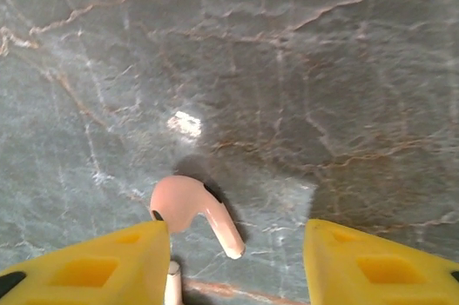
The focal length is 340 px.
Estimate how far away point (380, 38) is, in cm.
7.3
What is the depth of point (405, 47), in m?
0.072
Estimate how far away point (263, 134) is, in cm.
9.0
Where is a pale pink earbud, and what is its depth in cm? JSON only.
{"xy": [178, 196], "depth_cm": 9.9}
